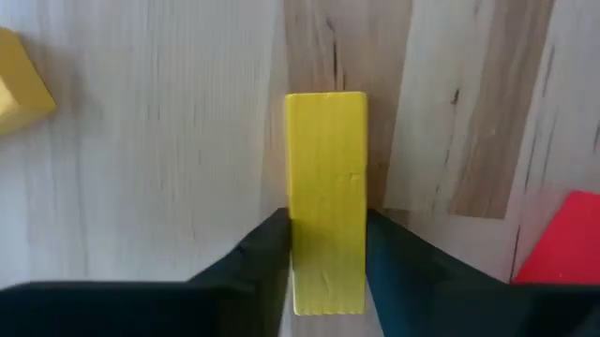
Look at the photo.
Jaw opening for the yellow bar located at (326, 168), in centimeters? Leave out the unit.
2.5

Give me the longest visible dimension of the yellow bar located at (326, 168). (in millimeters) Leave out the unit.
72

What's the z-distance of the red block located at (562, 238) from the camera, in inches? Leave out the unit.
4.0

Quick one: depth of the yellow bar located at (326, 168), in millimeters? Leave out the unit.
94

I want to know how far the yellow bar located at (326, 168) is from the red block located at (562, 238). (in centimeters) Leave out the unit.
8.5

